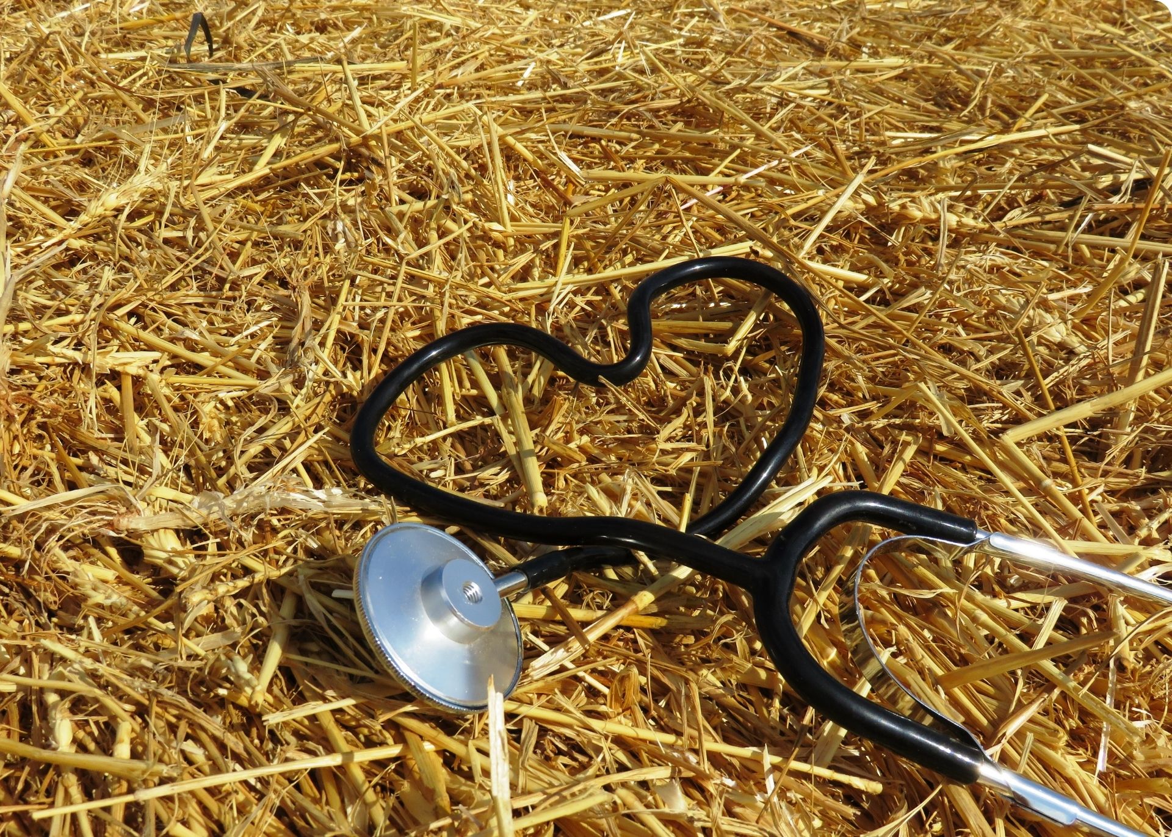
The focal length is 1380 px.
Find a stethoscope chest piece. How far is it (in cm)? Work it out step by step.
Location: (436, 617)
Edge pixels: (378, 533), (488, 701)
Size in the image = √((488 - 378)² + (701 - 533)²) = 201 px
Real size ≈ 4.5 cm
Distance = focal length × real size / size in the image = 1380 × 4.5 / 201 = 30.9 cm
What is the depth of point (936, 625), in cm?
35.3
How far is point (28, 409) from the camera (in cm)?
36.0
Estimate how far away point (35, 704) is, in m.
0.310
